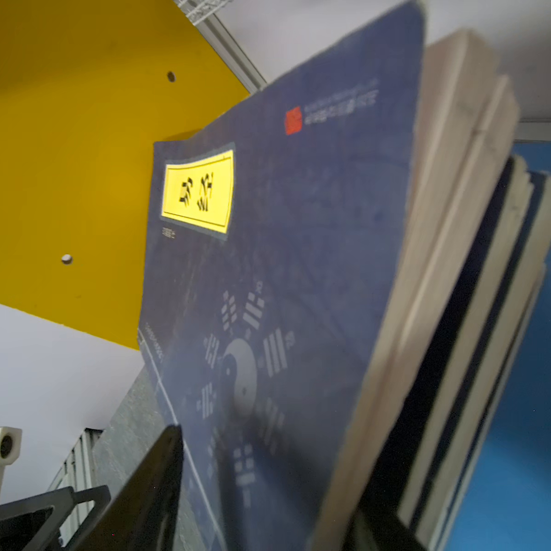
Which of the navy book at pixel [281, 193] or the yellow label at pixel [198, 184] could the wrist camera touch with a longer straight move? The yellow label.
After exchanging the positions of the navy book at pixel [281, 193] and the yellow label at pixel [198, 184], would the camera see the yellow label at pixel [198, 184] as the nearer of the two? Yes.
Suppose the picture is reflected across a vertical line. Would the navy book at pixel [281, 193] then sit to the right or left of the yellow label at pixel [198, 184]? Left.
